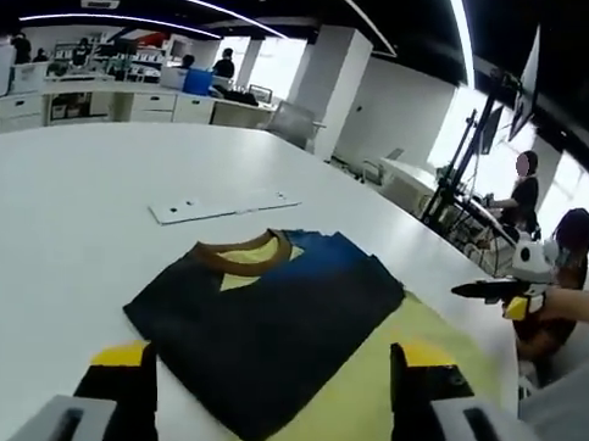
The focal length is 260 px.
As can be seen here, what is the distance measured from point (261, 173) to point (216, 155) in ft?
0.42

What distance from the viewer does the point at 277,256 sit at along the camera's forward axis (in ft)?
1.05

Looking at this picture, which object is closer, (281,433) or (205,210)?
(281,433)

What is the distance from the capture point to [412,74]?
4134 mm

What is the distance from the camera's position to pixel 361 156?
503.0 centimetres

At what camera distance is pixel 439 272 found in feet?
1.61

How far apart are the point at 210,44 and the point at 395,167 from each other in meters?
6.93

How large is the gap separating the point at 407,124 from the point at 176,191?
502.6 cm

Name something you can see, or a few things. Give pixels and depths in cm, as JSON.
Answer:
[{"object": "folded garment", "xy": [271, 318], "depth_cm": 23.1}]

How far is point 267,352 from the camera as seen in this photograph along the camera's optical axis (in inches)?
7.68

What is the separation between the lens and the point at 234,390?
15.3cm

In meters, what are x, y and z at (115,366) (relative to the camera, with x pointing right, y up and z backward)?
(-0.069, -0.057, -0.070)

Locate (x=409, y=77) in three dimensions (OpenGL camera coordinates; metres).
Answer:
(2.331, 2.865, -4.187)

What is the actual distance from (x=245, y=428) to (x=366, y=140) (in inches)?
209.69

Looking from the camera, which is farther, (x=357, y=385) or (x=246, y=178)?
(x=246, y=178)

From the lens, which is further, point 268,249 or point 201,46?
point 201,46

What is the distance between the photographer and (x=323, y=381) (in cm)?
18.8

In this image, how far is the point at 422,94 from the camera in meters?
4.12
